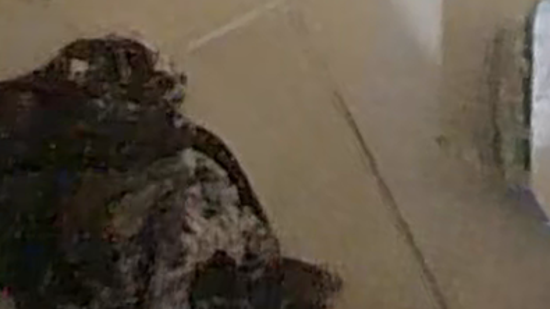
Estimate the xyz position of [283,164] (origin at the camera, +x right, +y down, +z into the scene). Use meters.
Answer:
(0.005, 0.007, 0.698)

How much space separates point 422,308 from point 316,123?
13.1 centimetres

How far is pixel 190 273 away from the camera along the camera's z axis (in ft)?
2.052

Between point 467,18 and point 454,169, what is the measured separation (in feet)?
0.309

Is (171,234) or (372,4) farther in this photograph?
(372,4)

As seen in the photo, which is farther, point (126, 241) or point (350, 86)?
point (350, 86)

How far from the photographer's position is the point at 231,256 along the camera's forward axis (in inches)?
25.18

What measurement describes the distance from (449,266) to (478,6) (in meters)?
0.163

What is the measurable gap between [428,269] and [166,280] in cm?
17.1

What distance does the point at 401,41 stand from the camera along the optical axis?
0.701m

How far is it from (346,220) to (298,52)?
0.110m

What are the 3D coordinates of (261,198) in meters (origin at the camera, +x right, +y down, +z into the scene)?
(-0.009, 0.027, 0.691)

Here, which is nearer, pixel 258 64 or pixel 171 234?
pixel 171 234

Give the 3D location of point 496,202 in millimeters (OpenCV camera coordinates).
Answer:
(136, 29, 695)

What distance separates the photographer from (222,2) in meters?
0.685

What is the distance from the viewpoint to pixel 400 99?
0.703 metres

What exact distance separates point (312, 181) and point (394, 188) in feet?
0.169

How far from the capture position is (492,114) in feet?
2.288

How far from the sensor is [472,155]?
698mm

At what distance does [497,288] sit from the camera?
0.689 metres

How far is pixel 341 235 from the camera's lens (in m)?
0.698
